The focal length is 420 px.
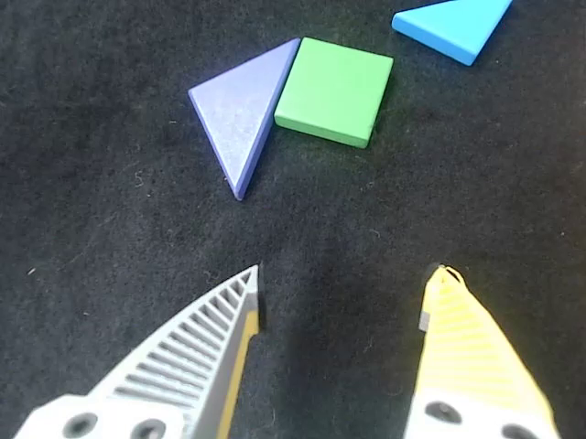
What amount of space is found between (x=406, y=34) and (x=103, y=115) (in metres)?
0.126

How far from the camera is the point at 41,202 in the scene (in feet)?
0.550

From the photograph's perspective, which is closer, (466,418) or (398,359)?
(466,418)

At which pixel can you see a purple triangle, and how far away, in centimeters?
(240,113), 16.1 centimeters

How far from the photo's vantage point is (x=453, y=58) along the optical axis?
163 millimetres

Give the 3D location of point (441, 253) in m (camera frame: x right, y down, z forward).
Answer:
(0.058, 0.015, 0.153)

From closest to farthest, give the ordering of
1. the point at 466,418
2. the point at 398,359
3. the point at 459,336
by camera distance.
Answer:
the point at 466,418 < the point at 459,336 < the point at 398,359

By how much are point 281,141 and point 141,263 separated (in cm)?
7.2

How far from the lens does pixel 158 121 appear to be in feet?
0.556

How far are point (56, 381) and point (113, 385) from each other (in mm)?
95

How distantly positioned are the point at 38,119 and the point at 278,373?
141 mm

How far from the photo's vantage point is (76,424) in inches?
2.85

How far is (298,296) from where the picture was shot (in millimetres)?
155

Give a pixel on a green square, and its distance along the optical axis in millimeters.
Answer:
(334, 90), 158 millimeters

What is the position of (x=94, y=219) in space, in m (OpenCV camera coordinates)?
(-0.074, 0.002, 0.165)

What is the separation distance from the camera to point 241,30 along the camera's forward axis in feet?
0.567

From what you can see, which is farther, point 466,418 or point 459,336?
point 459,336

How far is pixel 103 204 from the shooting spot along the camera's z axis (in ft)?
0.544

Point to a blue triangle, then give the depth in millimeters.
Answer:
[453,22], 161 millimeters

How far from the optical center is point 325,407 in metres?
0.148
